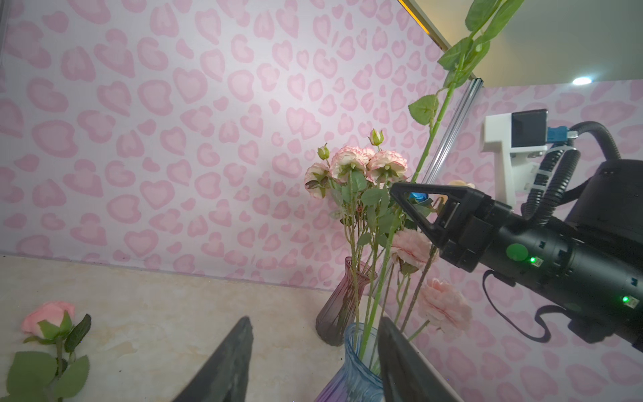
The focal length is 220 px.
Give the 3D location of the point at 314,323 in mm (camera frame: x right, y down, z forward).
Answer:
(6, 344, 674)

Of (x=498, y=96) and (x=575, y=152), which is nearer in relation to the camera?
(x=575, y=152)

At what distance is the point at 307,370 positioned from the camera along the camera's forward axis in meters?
0.515

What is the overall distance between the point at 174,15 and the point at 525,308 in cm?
113.4

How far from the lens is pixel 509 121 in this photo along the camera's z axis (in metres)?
0.208

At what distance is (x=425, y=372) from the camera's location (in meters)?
0.064

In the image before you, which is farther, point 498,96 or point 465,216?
point 498,96

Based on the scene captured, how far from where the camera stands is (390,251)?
14.13 inches

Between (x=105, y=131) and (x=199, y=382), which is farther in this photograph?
(x=105, y=131)

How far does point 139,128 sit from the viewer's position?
51.9 cm

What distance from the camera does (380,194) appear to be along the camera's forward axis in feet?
1.322

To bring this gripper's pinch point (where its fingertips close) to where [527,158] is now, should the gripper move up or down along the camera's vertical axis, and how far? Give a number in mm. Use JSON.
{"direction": "up", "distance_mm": 89}

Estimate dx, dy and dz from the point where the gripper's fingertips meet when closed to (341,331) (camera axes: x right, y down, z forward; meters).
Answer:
(0.080, 0.284, 0.525)

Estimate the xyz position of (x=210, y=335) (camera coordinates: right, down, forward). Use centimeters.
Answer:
(-22.5, 27.4, 49.1)

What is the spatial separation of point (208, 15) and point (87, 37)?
23.6 cm

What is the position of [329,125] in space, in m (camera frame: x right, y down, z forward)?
(0.053, -0.228, 0.723)

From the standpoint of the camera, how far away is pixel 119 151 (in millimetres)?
516

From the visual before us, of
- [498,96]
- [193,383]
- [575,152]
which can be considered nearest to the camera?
[193,383]

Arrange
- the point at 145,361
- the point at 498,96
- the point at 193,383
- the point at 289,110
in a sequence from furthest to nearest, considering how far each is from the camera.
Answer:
the point at 498,96
the point at 289,110
the point at 145,361
the point at 193,383

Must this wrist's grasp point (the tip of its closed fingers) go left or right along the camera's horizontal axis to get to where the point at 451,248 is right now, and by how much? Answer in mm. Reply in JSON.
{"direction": "right", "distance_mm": 134}

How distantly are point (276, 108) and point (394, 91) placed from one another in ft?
1.409

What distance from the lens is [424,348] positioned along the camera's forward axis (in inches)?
32.30

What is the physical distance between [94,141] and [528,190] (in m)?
0.750

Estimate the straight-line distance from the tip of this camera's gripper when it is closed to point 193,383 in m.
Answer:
0.046

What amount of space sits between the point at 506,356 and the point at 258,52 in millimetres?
1046

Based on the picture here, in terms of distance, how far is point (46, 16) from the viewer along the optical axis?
0.411 m

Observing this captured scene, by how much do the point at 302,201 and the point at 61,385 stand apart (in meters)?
0.594
